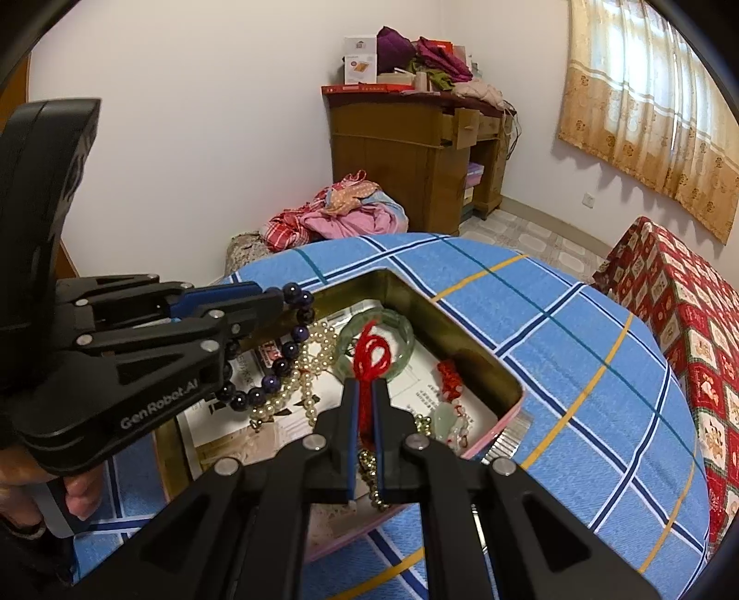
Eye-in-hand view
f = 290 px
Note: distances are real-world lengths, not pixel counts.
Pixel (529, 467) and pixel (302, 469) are 16.0 centimetres apart.
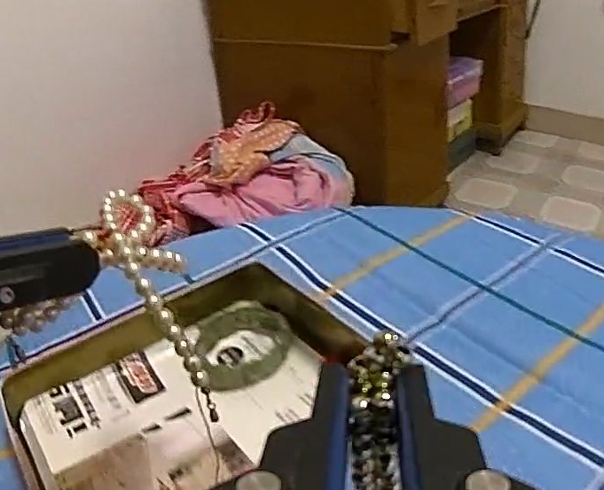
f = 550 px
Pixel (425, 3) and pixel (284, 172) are 53.3 centimetres apart.
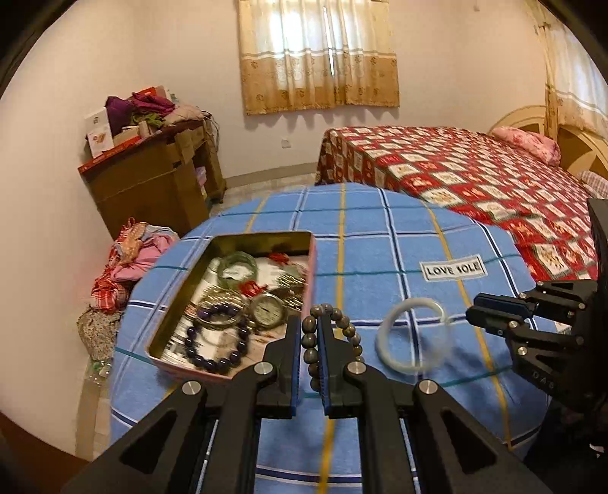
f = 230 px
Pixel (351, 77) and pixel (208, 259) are 220.1 centimetres apart.
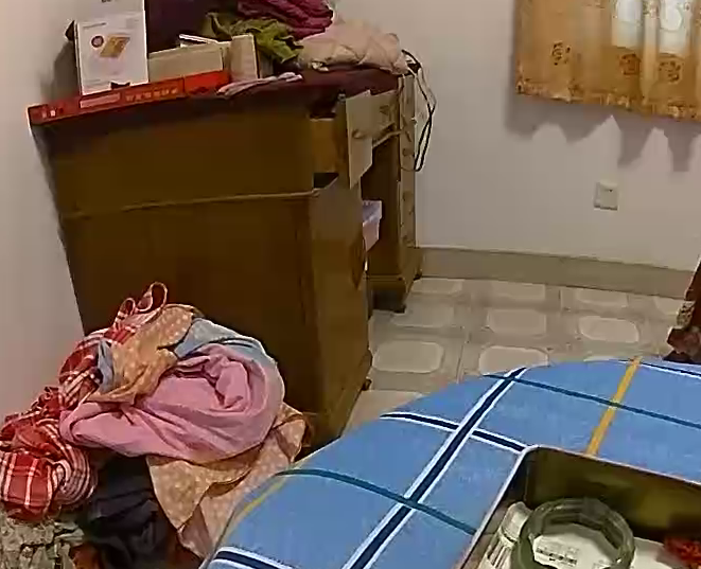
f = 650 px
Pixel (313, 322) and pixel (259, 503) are 95.1 centimetres apart.
